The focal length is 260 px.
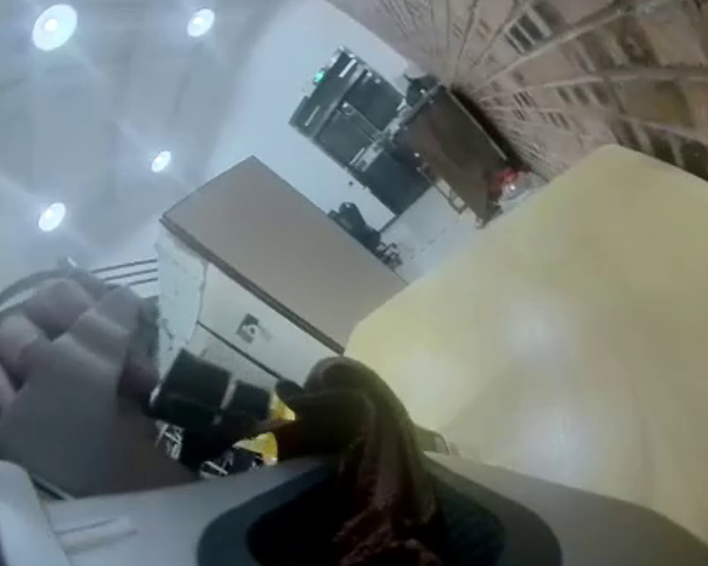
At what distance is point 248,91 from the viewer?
4536 mm

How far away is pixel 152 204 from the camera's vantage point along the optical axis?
4.91 meters

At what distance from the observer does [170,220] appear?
1.47 metres

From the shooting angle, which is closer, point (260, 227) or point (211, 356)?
point (260, 227)

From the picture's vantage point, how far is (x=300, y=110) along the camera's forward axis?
479.7 centimetres

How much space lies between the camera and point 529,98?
497 millimetres

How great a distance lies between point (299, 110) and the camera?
189.17 inches

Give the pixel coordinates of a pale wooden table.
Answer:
[665,342]

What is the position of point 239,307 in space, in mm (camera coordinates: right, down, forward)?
(-774, 151, 1728)

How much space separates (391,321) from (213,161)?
651.7cm

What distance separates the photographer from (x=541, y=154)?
82.9cm

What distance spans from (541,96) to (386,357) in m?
0.62

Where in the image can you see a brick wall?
(647, 46)

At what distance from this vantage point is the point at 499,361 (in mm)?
212

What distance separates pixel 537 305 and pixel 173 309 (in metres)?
2.58

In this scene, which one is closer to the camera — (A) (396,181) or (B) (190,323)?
(B) (190,323)

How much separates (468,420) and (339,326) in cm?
159.2

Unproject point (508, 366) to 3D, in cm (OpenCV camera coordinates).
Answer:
(13.6, 7.2, 19.9)

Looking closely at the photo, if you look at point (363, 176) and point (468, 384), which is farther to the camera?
point (363, 176)
